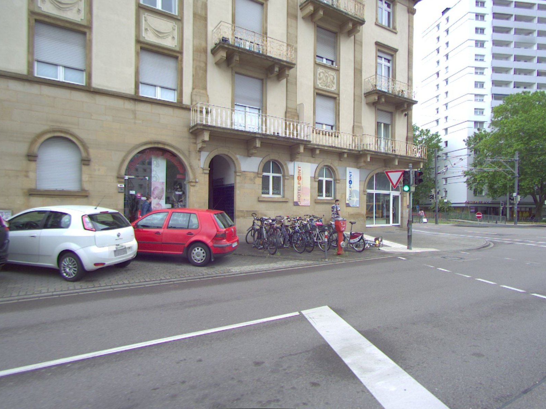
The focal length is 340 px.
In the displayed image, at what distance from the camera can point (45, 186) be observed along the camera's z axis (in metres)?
11.6

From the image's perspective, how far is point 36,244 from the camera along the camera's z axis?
6.97 meters

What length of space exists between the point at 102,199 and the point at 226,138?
588 cm

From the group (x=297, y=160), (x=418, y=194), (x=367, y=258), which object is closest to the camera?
(x=367, y=258)

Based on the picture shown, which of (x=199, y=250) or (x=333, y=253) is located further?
(x=333, y=253)

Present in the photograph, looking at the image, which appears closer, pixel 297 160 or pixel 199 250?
pixel 199 250

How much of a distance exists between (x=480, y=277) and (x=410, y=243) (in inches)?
278

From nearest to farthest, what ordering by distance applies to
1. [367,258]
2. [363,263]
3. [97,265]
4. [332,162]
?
[97,265] → [363,263] → [367,258] → [332,162]

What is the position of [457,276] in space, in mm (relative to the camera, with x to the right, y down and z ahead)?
(4192, 1574, 7804)

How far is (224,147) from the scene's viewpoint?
15.3 m

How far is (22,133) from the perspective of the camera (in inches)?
435

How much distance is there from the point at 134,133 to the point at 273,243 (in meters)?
7.20

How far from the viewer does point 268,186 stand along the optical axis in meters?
17.1

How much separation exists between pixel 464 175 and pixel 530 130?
828 inches

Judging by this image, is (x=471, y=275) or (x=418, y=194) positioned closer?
(x=471, y=275)

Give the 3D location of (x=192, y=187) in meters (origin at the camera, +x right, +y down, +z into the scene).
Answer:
(-3.52, -0.70, 14.51)

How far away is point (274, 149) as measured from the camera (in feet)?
55.7

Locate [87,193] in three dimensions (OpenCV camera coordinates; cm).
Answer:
(-687, -40, 1218)

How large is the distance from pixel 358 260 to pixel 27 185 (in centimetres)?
1120

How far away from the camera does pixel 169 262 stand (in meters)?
8.80

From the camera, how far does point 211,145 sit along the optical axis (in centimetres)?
1501

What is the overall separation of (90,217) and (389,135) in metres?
19.3

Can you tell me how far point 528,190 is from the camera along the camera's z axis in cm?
6275
